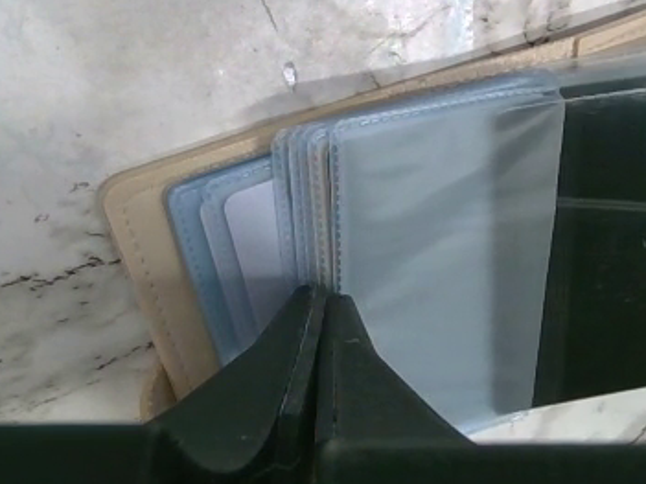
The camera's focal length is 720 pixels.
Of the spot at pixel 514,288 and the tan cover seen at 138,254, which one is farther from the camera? The spot at pixel 514,288.
